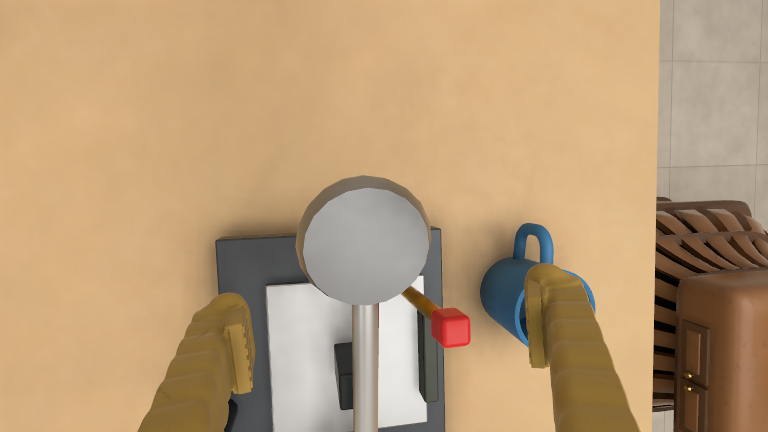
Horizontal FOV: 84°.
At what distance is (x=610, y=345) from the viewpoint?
18.34 inches

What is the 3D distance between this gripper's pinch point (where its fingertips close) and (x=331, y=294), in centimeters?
3.3

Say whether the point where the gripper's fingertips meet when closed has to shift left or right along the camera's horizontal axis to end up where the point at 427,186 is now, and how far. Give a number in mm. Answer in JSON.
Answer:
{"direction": "right", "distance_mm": 40}

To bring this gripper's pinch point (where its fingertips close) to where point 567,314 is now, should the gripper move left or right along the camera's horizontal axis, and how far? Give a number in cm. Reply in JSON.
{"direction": "right", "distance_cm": 7.0}

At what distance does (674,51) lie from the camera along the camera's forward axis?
1.415m

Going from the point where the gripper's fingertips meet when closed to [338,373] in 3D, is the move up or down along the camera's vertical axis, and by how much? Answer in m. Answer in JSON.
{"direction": "down", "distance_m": 0.066}

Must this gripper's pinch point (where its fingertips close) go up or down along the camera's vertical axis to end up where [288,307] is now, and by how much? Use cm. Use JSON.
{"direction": "down", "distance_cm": 2.6}

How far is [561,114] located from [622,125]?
0.232ft

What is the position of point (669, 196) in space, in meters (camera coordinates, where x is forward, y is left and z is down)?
(1.453, -0.967, -0.066)

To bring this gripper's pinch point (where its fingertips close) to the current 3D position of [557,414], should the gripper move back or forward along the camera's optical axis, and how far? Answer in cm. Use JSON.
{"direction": "back", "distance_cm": 11.4}

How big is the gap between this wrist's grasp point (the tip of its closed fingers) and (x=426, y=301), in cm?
9.4

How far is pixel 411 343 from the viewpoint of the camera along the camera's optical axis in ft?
1.277

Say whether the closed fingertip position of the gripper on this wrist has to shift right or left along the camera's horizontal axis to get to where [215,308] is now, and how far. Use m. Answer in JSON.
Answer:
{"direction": "left", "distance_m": 0.084}

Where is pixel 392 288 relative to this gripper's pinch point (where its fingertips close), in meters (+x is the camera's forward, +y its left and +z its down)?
(0.012, -0.003, -0.012)

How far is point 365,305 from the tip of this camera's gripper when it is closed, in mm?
18

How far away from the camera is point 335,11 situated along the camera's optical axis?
1.280 ft

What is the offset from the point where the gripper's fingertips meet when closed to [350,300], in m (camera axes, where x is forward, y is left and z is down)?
(0.009, 0.020, -0.006)

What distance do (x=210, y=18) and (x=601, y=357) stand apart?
39.0 cm

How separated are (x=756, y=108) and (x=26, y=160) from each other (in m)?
1.976

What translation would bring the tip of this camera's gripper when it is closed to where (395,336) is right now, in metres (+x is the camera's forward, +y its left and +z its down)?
(0.158, -0.008, 0.056)
